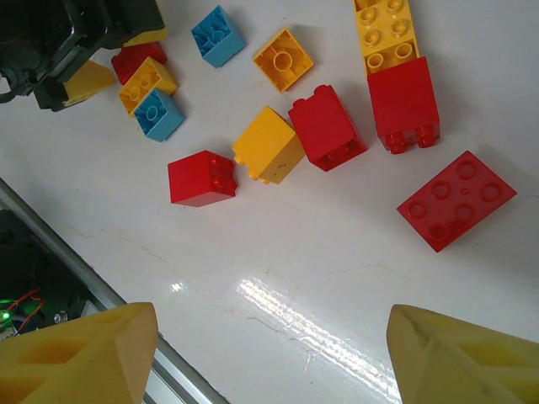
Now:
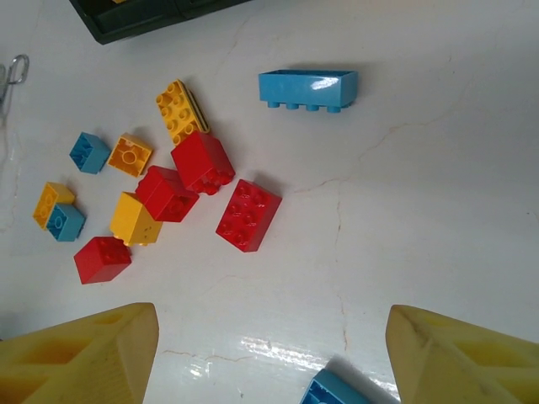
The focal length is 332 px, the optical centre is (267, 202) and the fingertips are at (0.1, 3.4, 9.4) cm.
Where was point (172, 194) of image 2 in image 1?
[351, 135]
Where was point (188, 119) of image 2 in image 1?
[403, 37]
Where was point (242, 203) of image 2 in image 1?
[461, 187]
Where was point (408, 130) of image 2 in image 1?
out of view
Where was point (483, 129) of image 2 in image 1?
out of view
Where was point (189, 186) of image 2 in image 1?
[383, 135]
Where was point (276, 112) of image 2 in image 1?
out of view
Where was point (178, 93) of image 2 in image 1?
out of view
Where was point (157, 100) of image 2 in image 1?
out of view
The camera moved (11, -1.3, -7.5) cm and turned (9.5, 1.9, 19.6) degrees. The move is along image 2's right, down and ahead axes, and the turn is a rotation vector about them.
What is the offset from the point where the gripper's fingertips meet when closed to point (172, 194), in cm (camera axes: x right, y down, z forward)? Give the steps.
Same point in image 1: (351, 135)
Lens distortion: small
With the camera's turn undone = (351, 135) rotated by (-9.5, -1.9, -19.6) degrees = (320, 169)
Parallax in x = 320 − 172 = 148 px
Pixels from centre = 320 − 267 = 53 px
Depth = (focal length × move right − pixels from centre × move ahead) ÷ parallax = (332 × 11 − 53 × (-7.5)) ÷ 148 = (3652 − (-397.5)) ÷ 148 = 4049.5 ÷ 148 = 27.4 cm
Right of the camera = (x − centre x) × depth ÷ focal length = (172 − 267) × 27.4 ÷ 332 = -7.8 cm
Down from the camera = (y − centre y) × depth ÷ focal length = (194 − 202) × 27.4 ÷ 332 = -0.7 cm
From the fingertips = (right, down, depth) − fingertips = (-7.8, -0.7, 27.4) − (0.1, 3.4, 9.4) = (-7.9, -4.1, 18.0) cm
Between the fingers? no
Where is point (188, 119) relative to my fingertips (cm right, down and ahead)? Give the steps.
Same point in image 1: (403, 37)
Lens distortion: small
With the camera's turn undone = (403, 37) rotated by (-9.5, -1.9, -19.6) degrees = (332, 71)
Parallax in x = 332 − 188 = 144 px
Pixels from centre = 332 − 267 = 65 px
Depth = (focal length × move right − pixels from centre × move ahead) ÷ parallax = (332 × 11 − 65 × (-7.5)) ÷ 144 = (3652 − (-487.5)) ÷ 144 = 4139.5 ÷ 144 = 28.7 cm
Right of the camera = (x − centre x) × depth ÷ focal length = (188 − 267) × 28.7 ÷ 332 = -6.8 cm
Down from the camera = (y − centre y) × depth ÷ focal length = (119 − 202) × 28.7 ÷ 332 = -7.2 cm
From the fingertips = (right, down, depth) − fingertips = (-6.8, -7.2, 28.7) − (0.1, 3.4, 9.4) = (-6.9, -10.6, 19.3) cm
Between the fingers? no
